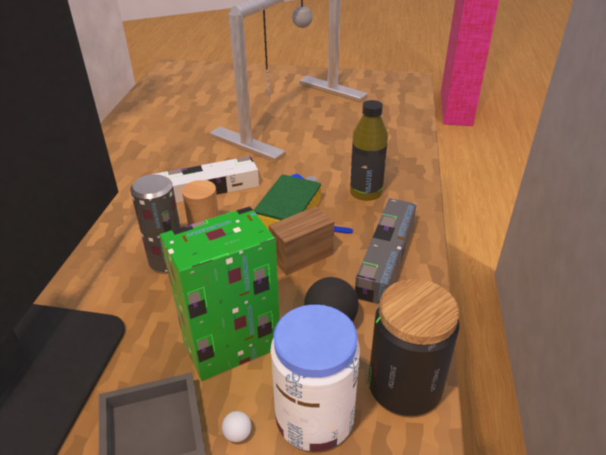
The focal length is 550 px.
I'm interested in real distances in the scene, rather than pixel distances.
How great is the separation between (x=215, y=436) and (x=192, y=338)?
10.4cm

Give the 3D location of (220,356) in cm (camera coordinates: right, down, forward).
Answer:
(-9.2, 14.4, 61.8)

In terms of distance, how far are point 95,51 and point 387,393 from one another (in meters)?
1.018

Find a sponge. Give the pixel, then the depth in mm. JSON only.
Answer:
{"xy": [288, 199], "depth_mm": 844}

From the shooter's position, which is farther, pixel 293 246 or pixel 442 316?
pixel 293 246

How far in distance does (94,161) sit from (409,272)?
448 millimetres

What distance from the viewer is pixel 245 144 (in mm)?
1017

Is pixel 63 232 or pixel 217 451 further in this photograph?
pixel 63 232

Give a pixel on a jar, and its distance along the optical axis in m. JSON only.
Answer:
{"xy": [413, 346], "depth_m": 0.520}

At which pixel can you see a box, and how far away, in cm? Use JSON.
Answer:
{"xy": [218, 174], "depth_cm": 89.8}

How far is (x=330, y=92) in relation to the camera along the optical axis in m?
1.204

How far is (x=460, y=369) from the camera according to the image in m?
1.388

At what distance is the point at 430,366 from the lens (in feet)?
1.752

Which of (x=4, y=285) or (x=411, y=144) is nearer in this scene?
(x=4, y=285)

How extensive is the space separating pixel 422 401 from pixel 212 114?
0.764m

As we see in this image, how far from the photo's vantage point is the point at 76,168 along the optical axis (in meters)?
0.680

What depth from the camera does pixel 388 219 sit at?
0.794 metres

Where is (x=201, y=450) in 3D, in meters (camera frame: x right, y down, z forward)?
(-0.099, 0.218, 0.539)

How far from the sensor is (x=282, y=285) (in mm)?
747

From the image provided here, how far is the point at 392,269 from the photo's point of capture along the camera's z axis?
0.712 metres

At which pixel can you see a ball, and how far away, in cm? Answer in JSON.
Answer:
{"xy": [302, 17], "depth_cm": 101.1}
